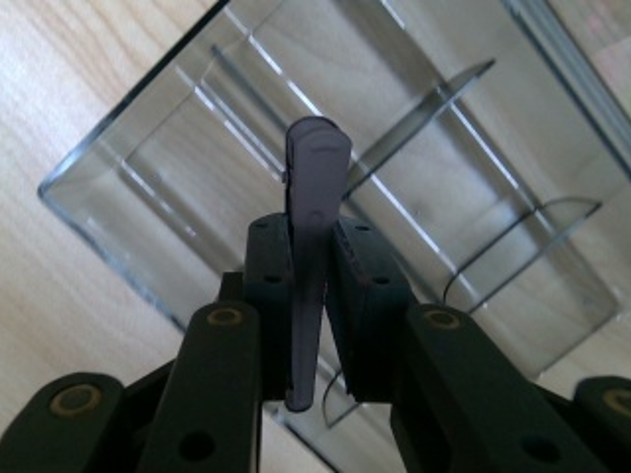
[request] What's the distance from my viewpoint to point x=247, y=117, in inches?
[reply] 6.0in
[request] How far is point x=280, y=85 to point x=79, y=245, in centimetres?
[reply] 9.6cm
